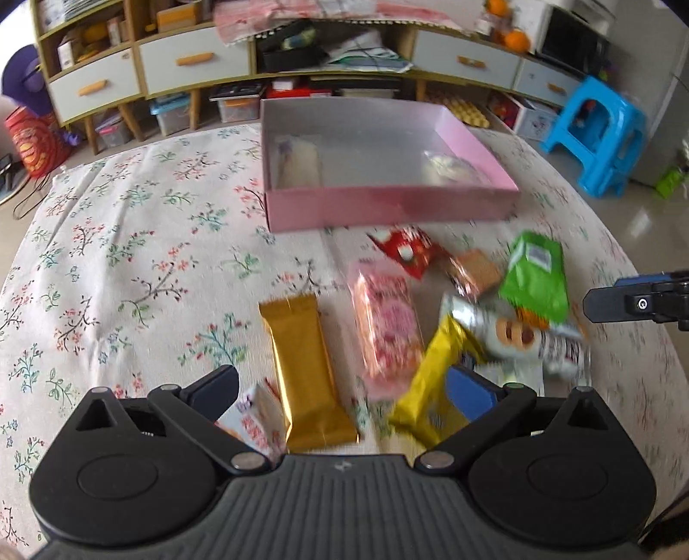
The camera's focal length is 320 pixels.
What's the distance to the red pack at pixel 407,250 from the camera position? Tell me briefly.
Approximately 23 cm.

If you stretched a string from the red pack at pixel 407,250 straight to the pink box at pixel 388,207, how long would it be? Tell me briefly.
Just about 5 cm.

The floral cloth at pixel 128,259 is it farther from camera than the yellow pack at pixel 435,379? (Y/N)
Y.

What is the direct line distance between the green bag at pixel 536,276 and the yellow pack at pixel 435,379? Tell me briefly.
I'd say 11 cm.

